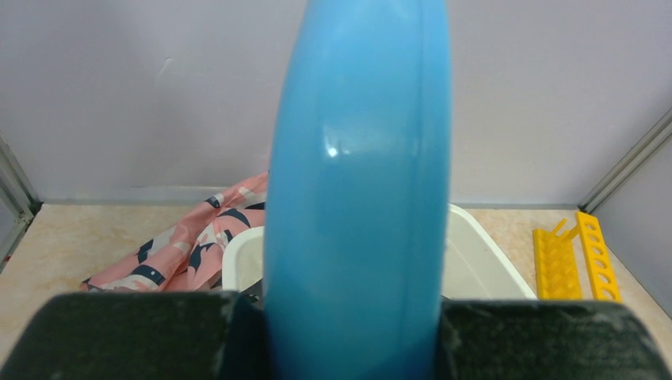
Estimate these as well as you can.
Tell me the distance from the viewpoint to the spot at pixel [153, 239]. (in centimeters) The spot at pixel [153, 239] sits about 50.8 cm away.
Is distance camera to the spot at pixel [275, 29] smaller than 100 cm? Yes.
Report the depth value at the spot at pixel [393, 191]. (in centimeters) 6.3 cm.
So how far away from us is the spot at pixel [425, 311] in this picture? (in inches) It's roughly 2.4 in from the lens.
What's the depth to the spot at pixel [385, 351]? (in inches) 2.5 in.
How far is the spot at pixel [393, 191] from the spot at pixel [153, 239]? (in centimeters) ~53.7 cm
